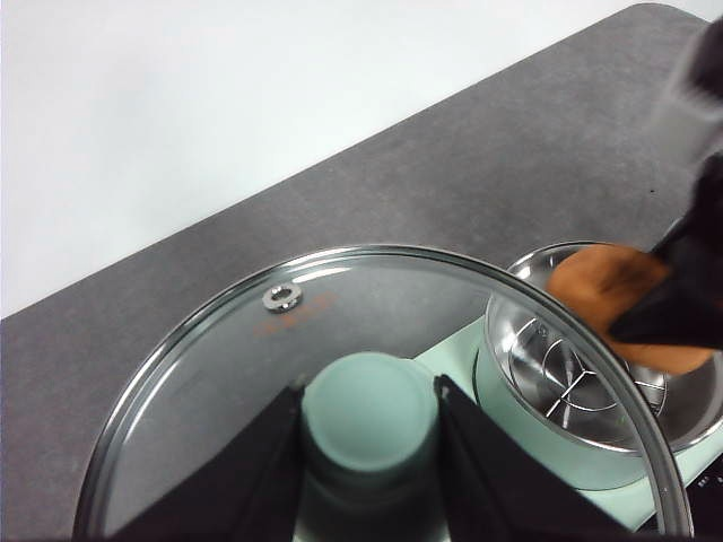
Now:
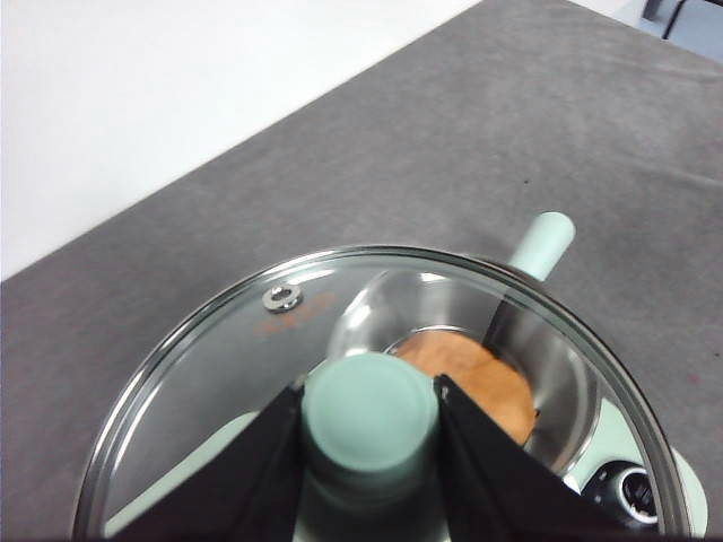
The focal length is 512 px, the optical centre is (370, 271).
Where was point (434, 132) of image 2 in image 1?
[561, 137]
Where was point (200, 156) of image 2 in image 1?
[342, 143]
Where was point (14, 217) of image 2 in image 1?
[193, 180]
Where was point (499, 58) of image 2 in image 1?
[629, 71]
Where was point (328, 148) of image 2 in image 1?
[458, 144]
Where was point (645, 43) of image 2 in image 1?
out of view
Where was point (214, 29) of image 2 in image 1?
[376, 30]
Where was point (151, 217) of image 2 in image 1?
[299, 192]
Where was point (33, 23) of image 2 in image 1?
[240, 14]
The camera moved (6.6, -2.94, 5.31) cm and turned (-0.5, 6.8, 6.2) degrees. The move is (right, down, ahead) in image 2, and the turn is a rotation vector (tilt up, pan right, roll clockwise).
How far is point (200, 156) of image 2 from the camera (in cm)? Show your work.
In image 1: (342, 143)
Lens distortion: small
With the camera's turn undone = (342, 143) rotated by (0.5, -6.8, -6.2) degrees = (266, 143)
Disparity in x = 266 - 200 = 66 px
Pixels from centre = 266 - 370 = -104 px
Depth = (focal length * move right - pixels from centre * move ahead) / disparity = (512 * 6.6 - (-104) * 5.31) / 66 = (3379.2 - (-552.24)) / 66 = 3931.44 / 66 = 59.6 cm
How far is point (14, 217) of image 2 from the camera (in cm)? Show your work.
In image 1: (193, 180)
Lens distortion: small
With the camera's turn undone = (193, 180) rotated by (0.5, -6.8, -6.2) degrees = (112, 195)
Disparity in x = 112 - 14 = 98 px
Pixels from centre = 112 - 370 = -258 px
Depth = (focal length * move right - pixels from centre * move ahead) / disparity = (512 * 6.6 - (-258) * 5.31) / 98 = (3379.2 - (-1369.98)) / 98 = 4749.18 / 98 = 48.5 cm
